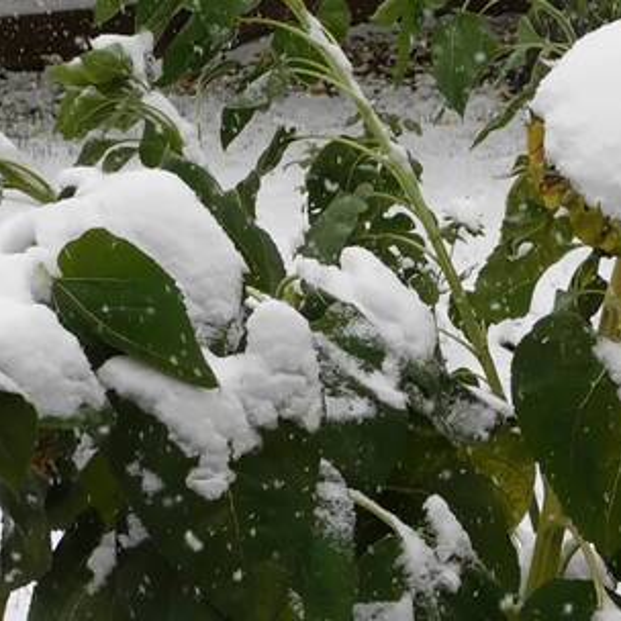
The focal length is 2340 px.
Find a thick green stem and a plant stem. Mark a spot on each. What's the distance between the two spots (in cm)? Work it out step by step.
Thick green stem: at (550, 503), depth ~ 206.3 cm
Plant stem: at (546, 544), depth ~ 212.1 cm
Gap in the image plane ~ 4.2 cm
Depth gap = 212.1 - 206.3 = 5.8 cm
Distance = sqrt(gap in the image plane**2 + depth gap**2) = sqrt(4.2**2 + 5.8**2) = 7.2 cm
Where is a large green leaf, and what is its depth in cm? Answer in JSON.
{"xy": [617, 434], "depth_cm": 177.0}
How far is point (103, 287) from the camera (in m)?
1.55
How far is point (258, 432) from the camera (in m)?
1.62
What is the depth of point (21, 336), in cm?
149.8
